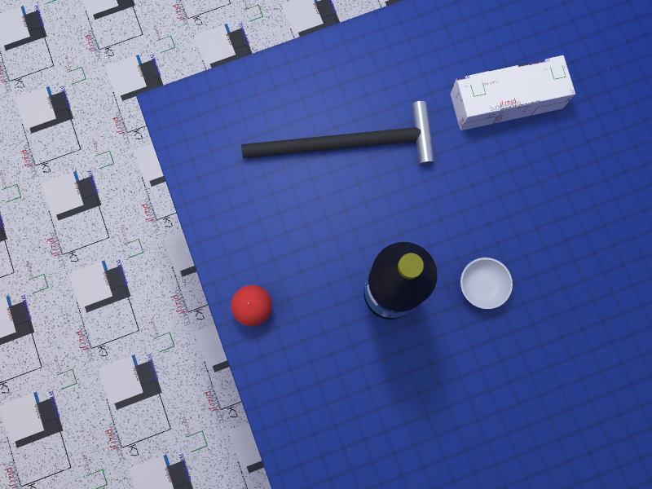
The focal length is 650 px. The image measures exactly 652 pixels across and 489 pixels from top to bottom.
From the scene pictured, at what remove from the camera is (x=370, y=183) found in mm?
1128

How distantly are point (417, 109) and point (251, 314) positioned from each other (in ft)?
1.492

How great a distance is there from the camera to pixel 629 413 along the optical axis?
1.051 meters

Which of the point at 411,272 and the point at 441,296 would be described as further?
the point at 441,296

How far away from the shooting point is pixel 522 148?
113.6cm

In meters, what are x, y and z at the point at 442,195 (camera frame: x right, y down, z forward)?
(0.201, -0.086, 1.122)

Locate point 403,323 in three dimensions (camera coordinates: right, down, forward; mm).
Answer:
(129, 133, 1082)

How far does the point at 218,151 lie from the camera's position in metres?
1.142

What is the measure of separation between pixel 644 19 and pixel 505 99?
13.24 inches

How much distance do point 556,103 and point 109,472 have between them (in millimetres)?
1353

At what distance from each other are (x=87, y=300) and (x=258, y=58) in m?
0.889

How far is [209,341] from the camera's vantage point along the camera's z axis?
169.2cm

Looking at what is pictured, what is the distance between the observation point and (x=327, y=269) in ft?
3.612

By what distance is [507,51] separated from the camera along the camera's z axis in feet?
3.838

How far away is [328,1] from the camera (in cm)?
186.7

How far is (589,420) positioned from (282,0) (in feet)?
4.596

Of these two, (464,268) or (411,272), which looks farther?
(464,268)

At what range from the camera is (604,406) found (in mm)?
1053

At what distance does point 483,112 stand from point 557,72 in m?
0.145

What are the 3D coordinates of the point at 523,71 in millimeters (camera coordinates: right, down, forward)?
(334, -293, 1094)
